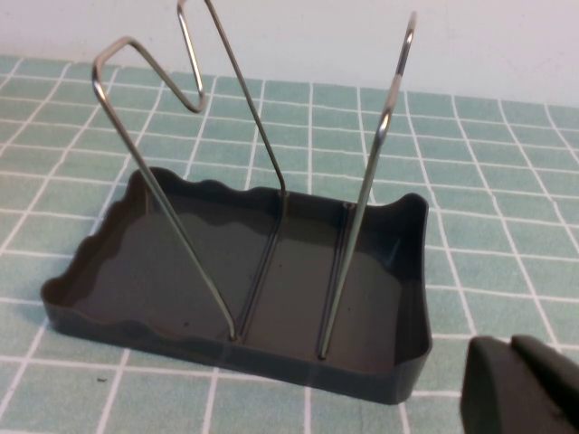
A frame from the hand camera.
Of the two, the rack at (180, 280) and the spot at (173, 41), the one nearest the camera is the rack at (180, 280).
The estimated distance from the spot at (577, 336) to the rack at (180, 280) is 25.6 cm.
Measured from the camera, the farther of the spot at (402, 91) and the spot at (577, 336) is the spot at (402, 91).
